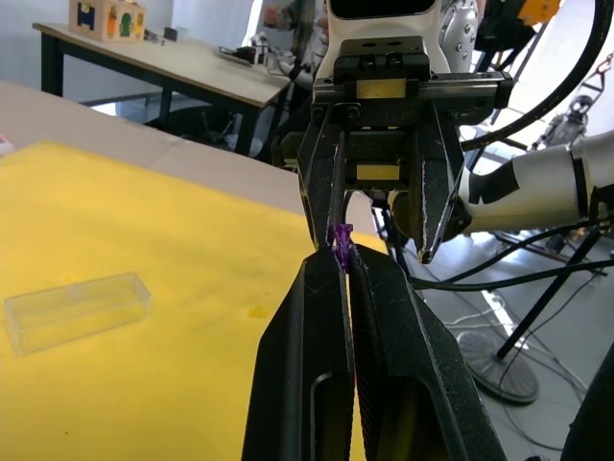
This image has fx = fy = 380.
> Could you estimate how far point x=389, y=277 is from the camera?
77 millimetres
> Estimate the distance that separates point x=284, y=321 and point x=184, y=292.
296 millimetres
> Which sits further from the lens, point x=184, y=292 or point x=342, y=283?
point x=184, y=292
> depth of point x=214, y=279
373 millimetres
> What depth would a depth sensor at the camera report for point x=155, y=151?
617 millimetres
> Give me the range from the camera to point x=284, y=321.
69 millimetres
> From this vantage point, how far off is point x=68, y=25?
1126 millimetres
